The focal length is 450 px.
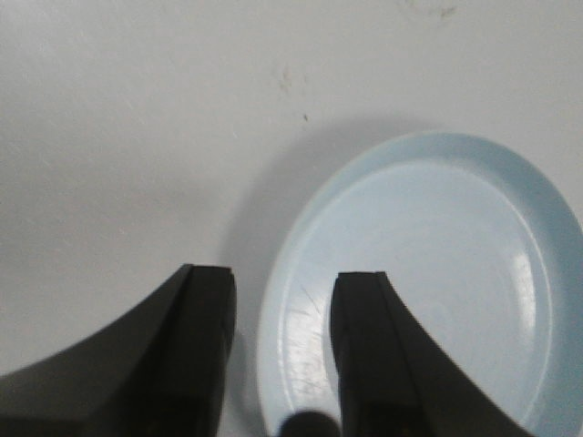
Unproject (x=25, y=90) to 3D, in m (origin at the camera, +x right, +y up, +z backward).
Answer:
(-0.093, 0.038, -0.158)

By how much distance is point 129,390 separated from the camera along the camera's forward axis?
0.07 m

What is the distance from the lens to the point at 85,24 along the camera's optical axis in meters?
0.16

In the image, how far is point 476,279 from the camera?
0.23m

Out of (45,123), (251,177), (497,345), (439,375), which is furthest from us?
(497,345)

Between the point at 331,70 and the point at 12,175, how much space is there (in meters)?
0.13

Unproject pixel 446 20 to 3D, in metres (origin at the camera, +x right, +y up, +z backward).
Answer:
(0.075, 0.087, -0.219)

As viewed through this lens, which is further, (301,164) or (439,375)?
(301,164)

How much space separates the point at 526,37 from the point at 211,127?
0.576 feet

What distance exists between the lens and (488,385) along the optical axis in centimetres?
23.0

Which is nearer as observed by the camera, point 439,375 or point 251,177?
point 439,375

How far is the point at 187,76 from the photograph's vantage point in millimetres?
177

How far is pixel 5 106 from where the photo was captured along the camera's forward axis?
0.512 feet

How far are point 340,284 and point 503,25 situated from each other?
7.57 inches

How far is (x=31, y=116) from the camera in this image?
6.25 inches

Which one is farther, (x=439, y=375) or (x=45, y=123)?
(x=45, y=123)

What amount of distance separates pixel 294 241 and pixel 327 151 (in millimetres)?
43

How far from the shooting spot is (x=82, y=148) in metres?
0.17

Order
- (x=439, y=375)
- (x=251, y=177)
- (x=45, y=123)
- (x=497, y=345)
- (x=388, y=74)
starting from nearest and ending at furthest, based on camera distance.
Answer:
(x=439, y=375)
(x=45, y=123)
(x=251, y=177)
(x=388, y=74)
(x=497, y=345)

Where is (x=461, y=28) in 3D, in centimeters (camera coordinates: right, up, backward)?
(8.4, 8.4, -22.3)

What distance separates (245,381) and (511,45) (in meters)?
0.21

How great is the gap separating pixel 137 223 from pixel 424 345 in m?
0.12

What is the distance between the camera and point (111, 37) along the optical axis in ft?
0.55
